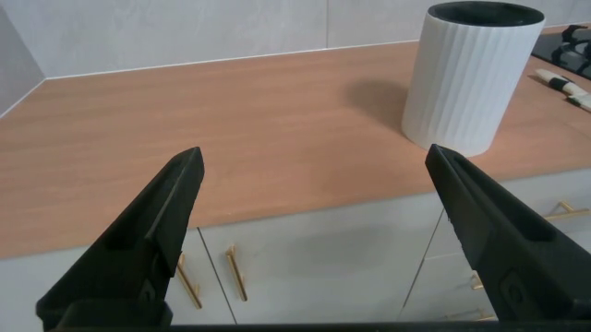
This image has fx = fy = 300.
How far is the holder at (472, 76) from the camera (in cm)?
40.3
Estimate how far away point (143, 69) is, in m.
0.812
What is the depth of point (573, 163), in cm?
45.4
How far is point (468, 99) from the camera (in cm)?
41.0
